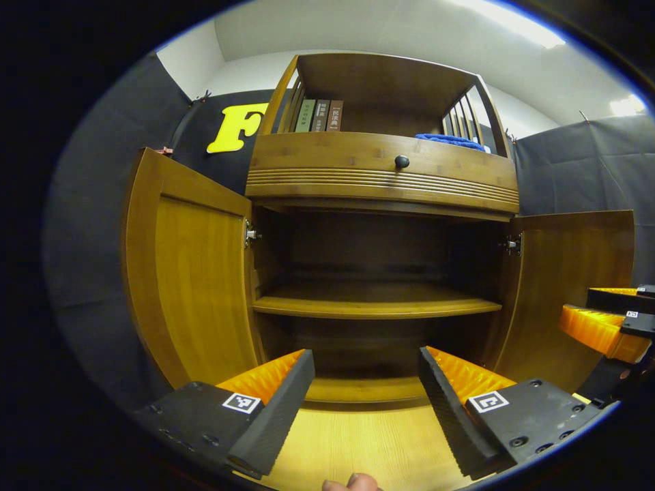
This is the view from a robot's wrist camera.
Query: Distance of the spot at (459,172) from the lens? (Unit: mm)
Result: Approximately 332 mm.
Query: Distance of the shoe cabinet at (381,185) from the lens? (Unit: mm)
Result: Approximately 351 mm.
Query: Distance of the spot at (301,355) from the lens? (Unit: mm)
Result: Approximately 134 mm.
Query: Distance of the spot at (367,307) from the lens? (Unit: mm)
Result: Approximately 406 mm.
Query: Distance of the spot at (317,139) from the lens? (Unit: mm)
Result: Approximately 366 mm.
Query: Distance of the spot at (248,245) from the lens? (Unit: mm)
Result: Approximately 374 mm.
